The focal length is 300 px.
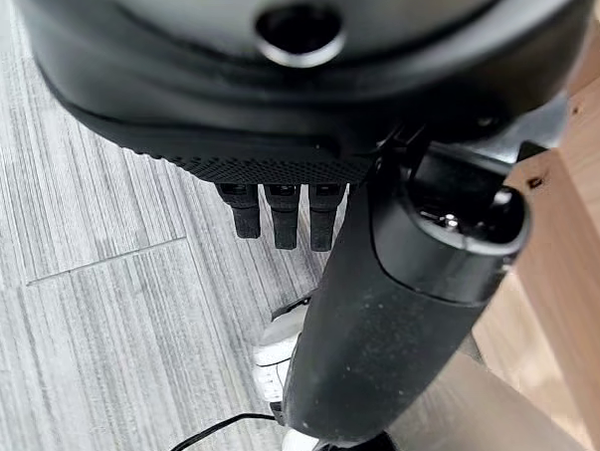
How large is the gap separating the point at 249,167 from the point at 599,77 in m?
0.481

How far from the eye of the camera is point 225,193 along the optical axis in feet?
0.379

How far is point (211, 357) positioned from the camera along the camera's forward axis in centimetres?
63.0

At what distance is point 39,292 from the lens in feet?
2.081

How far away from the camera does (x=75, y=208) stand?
0.677 meters

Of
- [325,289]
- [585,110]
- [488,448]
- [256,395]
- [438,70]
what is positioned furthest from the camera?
[256,395]

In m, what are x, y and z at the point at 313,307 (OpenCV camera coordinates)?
(0.005, 0.028, 0.100)

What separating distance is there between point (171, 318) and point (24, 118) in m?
0.570

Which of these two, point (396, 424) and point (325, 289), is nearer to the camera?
point (325, 289)

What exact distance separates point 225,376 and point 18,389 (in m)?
0.401

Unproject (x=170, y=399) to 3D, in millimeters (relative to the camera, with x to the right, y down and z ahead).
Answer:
(-262, 354, 606)

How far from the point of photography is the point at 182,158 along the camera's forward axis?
7.0 cm

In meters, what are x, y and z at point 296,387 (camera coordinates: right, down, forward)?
(-0.002, 0.063, 0.114)

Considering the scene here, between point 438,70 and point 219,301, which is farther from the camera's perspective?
point 219,301

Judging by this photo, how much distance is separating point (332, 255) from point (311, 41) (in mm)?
55

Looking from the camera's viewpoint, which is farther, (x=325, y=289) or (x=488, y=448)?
(x=488, y=448)

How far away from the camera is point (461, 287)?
2.41 inches

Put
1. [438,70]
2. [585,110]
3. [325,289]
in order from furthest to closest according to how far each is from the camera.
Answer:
[585,110]
[325,289]
[438,70]

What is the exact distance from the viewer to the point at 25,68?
73.9cm

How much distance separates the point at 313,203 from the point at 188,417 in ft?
2.167

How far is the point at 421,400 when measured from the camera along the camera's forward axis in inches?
5.67

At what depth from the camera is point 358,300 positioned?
0.076 meters

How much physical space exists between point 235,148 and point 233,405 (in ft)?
2.240
